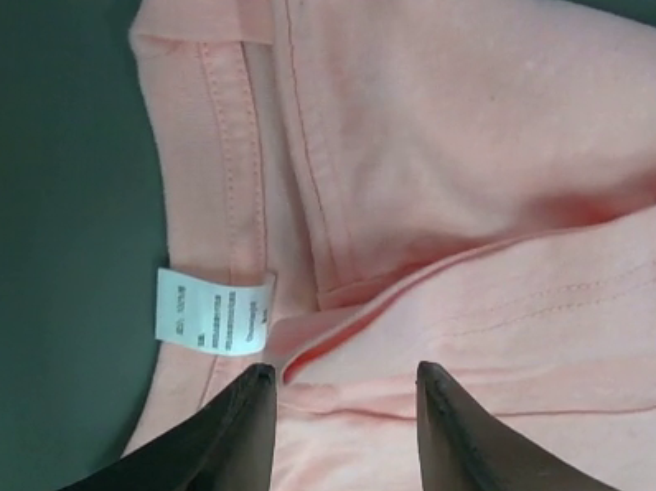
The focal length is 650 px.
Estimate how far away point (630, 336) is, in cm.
20.4
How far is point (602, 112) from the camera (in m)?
0.18
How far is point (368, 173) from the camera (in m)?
0.18
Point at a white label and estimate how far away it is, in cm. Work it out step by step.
Location: (211, 312)
Endpoints: (156, 310), (268, 317)
Size in the image = √((268 - 156)² + (317 - 310)²) = 112 px
True size ≈ 3.3 cm
Distance = focal length × true size / size in the image = 650 × 3.3 / 112 = 19.2 cm
